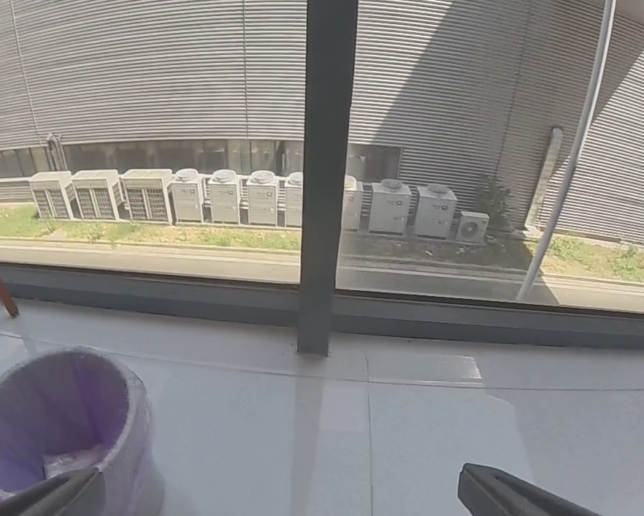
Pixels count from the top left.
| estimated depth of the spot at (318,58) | 48.4 cm |
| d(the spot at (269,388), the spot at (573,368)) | 70.3 cm |
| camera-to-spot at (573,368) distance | 78.6 cm |
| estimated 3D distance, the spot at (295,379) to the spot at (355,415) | 14.0 cm |
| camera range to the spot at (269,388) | 70.2 cm |
